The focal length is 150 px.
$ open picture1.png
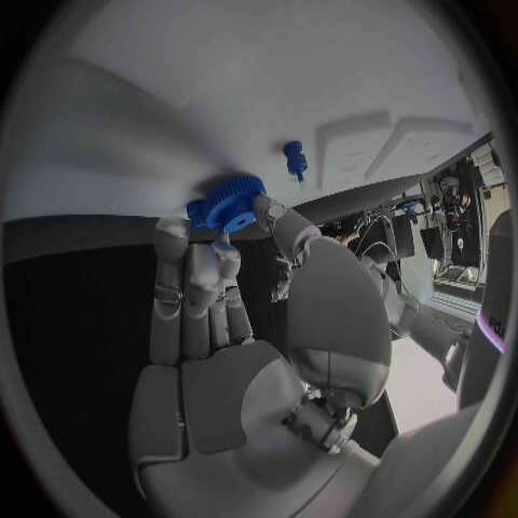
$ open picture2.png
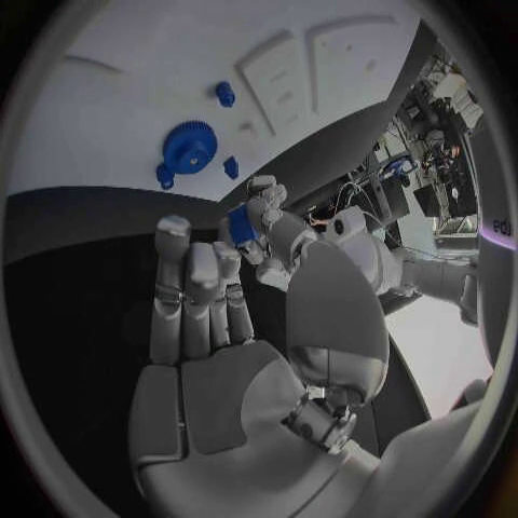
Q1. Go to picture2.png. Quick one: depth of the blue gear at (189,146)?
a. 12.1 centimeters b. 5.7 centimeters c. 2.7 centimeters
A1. a

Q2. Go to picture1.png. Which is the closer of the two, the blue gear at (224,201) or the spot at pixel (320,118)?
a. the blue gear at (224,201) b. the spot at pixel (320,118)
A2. b

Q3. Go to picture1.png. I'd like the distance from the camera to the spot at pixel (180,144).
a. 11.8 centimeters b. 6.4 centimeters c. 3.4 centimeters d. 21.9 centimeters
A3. b

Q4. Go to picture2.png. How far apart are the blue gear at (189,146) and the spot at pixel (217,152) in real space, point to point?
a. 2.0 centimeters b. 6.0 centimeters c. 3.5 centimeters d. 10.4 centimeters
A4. b

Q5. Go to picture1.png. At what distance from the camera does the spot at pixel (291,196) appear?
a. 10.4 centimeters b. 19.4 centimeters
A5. b

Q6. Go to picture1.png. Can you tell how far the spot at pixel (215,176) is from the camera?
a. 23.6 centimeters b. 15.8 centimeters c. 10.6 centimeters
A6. c

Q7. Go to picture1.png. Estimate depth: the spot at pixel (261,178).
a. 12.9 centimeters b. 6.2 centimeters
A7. a

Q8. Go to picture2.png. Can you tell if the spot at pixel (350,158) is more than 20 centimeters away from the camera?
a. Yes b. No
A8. a

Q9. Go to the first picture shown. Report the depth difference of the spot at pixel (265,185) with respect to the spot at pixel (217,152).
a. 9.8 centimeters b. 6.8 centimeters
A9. b

